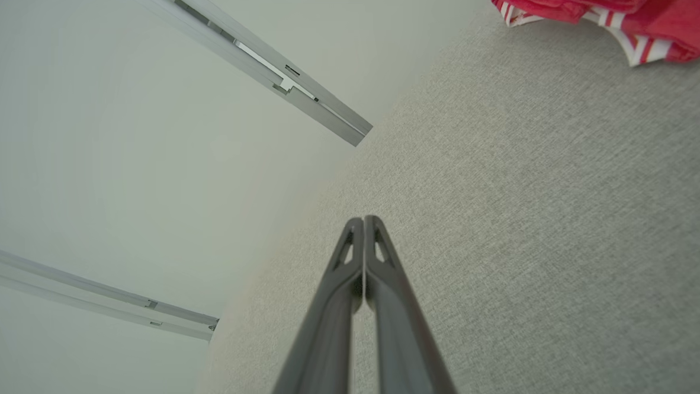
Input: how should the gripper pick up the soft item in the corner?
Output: Pinch a fold gently and lift slowly
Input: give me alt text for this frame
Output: A closed grey gripper points across a plain grey textured surface, with striped fabric in one corner and pale panels to the left.
Input: I'd like the distance from the camera to the garment @ <603, 8>. Tell me briefly.
Output: Estimated at 15.7 cm.
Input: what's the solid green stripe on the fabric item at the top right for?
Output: No green stripe there, it's red and white
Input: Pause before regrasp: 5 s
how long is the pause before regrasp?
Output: The pause before regrasp is 5 s.
